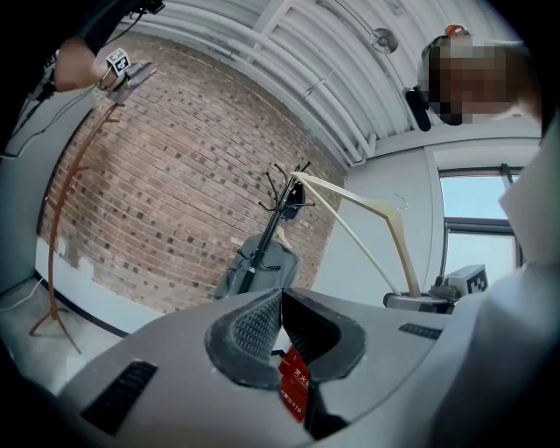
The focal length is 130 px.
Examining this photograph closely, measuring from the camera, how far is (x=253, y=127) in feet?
3.285

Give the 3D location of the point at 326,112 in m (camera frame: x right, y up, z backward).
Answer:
(0.464, 1.128, -1.070)

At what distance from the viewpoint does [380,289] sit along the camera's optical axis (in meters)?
0.965

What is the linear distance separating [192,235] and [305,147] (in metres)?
1.384

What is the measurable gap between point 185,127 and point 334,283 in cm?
196.7

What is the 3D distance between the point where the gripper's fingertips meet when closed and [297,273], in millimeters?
626

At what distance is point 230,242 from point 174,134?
2.990 ft

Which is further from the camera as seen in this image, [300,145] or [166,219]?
[300,145]

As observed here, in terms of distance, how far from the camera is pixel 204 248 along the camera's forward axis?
0.850m

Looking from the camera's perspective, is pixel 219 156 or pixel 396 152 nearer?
pixel 219 156

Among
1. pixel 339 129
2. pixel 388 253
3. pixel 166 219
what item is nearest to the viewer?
pixel 166 219

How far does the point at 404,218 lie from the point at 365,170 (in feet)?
2.866

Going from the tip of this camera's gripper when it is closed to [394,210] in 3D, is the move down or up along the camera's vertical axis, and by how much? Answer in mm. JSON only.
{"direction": "up", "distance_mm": 83}

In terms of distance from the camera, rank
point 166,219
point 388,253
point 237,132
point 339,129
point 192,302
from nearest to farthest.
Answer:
point 166,219, point 192,302, point 237,132, point 388,253, point 339,129

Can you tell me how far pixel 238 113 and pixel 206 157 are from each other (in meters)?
0.508

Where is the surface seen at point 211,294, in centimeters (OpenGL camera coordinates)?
(-53.3, -54.6, -87.1)

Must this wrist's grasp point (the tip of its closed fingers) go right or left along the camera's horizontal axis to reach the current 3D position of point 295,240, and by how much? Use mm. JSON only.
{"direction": "right", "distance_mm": 132}

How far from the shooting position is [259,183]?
3.489 feet

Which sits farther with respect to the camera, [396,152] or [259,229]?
[396,152]

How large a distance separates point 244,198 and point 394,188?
159.2 cm

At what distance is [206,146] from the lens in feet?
2.681

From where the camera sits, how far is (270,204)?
1127 mm

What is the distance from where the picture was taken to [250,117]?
980 millimetres

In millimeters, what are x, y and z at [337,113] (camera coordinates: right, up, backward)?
(610, 1196, -1125)

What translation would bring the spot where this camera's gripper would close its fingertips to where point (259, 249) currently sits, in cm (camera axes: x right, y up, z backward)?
(-13.6, -10.4, -65.7)

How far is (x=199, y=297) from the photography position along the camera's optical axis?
82.3 centimetres

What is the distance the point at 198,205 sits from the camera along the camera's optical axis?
821mm
